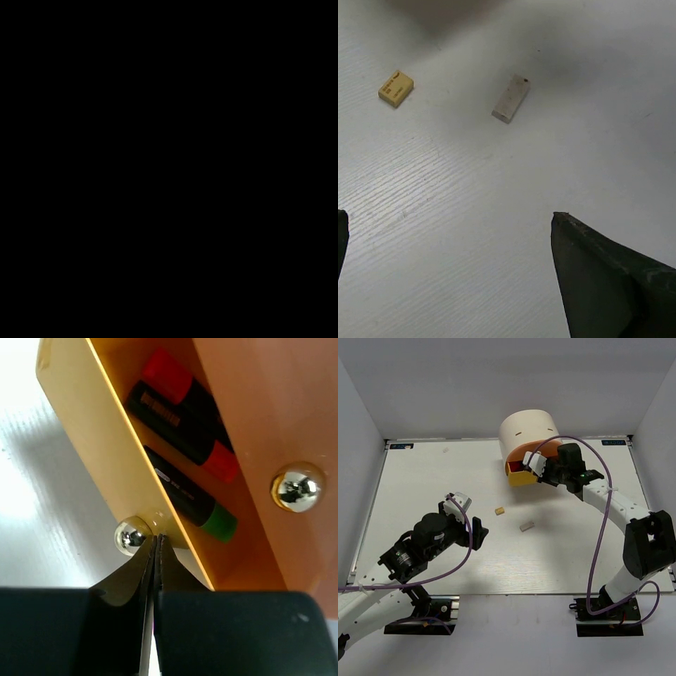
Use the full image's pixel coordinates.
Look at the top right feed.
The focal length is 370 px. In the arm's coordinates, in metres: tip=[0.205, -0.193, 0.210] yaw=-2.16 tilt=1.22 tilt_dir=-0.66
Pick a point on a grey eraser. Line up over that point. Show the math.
Grey eraser: at (511, 98)
Going straight down, the gripper lands at: (416, 266)
Error right in the image ≈ 0.092 m
Error up in the image ≈ 0.175 m
Image right, in the arm's axes = (cos(yaw), sin(yaw)) = (cos(-2.16), sin(-2.16)) = (-0.556, -0.831)
Image up, in the arm's axes = (-sin(yaw), cos(yaw)) = (0.831, -0.556)
Move = error right · image right + error up · image up = 0.092 · (-0.556, -0.831) + 0.175 · (0.831, -0.556) = (0.094, -0.174) m
Goal = tip + move = (0.205, -0.193) + (0.094, -0.174) = (0.299, -0.367) m
Length of the move = √(0.094² + (-0.174)²) = 0.198 m
Lined up before moving (within 0.02 m)? 0.198 ≥ 0.02, so no
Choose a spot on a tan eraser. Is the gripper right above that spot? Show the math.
Tan eraser: at (396, 88)
Going straight down, the gripper lands at: (416, 266)
Error right in the image ≈ -0.029 m
Error up in the image ≈ 0.174 m
Image right, in the arm's axes = (cos(yaw), sin(yaw)) = (cos(-2.16), sin(-2.16)) = (-0.556, -0.831)
Image up, in the arm's axes = (-sin(yaw), cos(yaw)) = (0.831, -0.556)
Move = error right · image right + error up · image up = -0.029 · (-0.556, -0.831) + 0.174 · (0.831, -0.556) = (0.161, -0.073) m
Goal = tip + move = (0.205, -0.193) + (0.161, -0.073) = (0.366, -0.266) m
Length of the move = √(0.161² + (-0.073)²) = 0.177 m
Lined up (within 0.02 m)? 0.177 ≥ 0.02, so no
